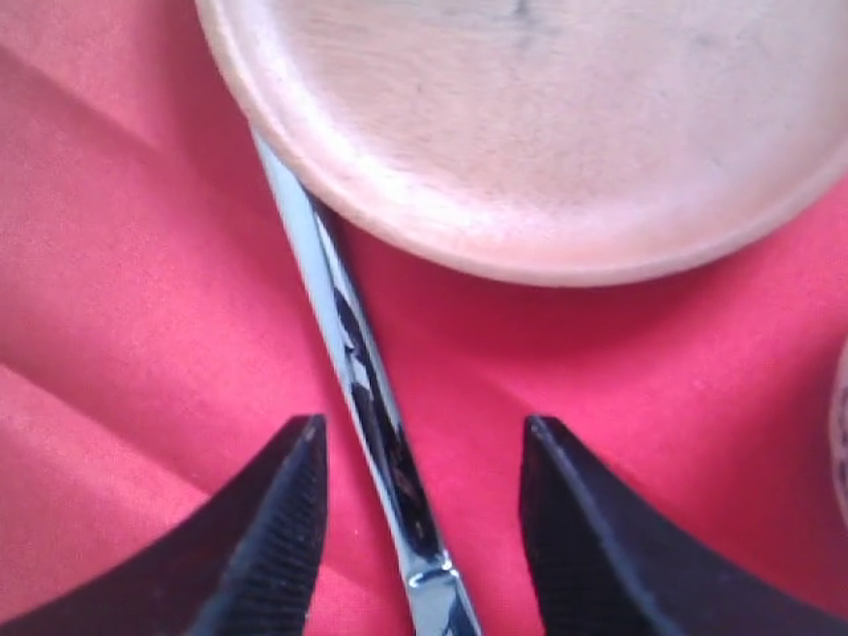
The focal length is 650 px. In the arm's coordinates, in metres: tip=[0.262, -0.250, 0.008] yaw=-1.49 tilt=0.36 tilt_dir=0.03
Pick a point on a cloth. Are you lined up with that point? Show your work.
Cloth: pixel (160, 343)
Going straight down, the gripper lands at: (427, 436)
Error right in the picture: about -0.058 m
Error up in the picture: about 0.020 m
Picture right, in the arm's axes = (cos(yaw), sin(yaw)) = (cos(-1.49), sin(-1.49)) = (0.081, -0.997)
Picture up, in the arm's axes = (-sin(yaw), cos(yaw)) = (0.997, 0.081)
Move = error right * picture right + error up * picture up = -0.058 * (0.081, -0.997) + 0.020 * (0.997, 0.081) = (0.015, 0.059) m
New position = tip + move = (0.262, -0.250) + (0.015, 0.059) = (0.277, -0.191) m
Length of the move = sqrt(0.015^2 + 0.059^2) = 0.061 m
Lined up (within 0.02 m)? 0.061 >= 0.02, so no
